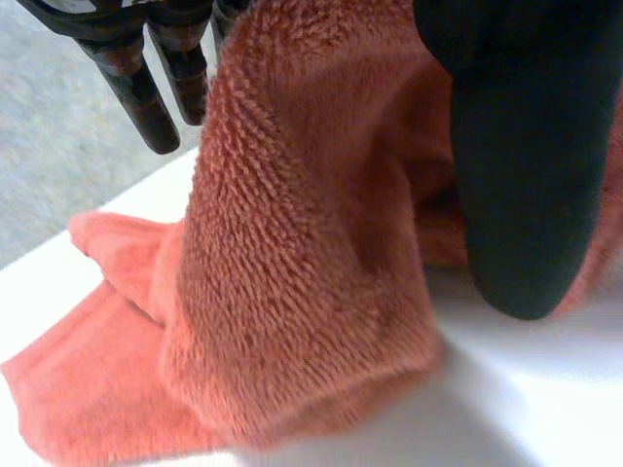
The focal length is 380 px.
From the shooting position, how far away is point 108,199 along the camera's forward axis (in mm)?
694

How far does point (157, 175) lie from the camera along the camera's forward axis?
689 mm

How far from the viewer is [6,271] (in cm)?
63.5

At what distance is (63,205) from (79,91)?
197mm

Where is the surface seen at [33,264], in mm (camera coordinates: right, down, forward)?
(-456, 45, 620)

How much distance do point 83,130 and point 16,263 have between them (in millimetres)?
256

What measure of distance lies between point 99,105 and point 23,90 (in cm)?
10.4

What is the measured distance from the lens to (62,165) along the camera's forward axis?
64.7 cm

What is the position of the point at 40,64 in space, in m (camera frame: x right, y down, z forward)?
(-0.424, -0.269, 0.591)

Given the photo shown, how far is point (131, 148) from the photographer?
27.01 inches

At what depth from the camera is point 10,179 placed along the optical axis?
0.620m

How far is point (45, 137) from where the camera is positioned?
62.3 centimetres

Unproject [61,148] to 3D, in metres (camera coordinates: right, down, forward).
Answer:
(-0.422, -0.149, 0.638)

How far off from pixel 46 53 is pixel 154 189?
0.853 feet

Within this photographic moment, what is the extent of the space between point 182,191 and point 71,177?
237 mm

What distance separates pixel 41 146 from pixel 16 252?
0.624 feet

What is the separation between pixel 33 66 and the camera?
588 mm

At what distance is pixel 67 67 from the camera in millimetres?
607
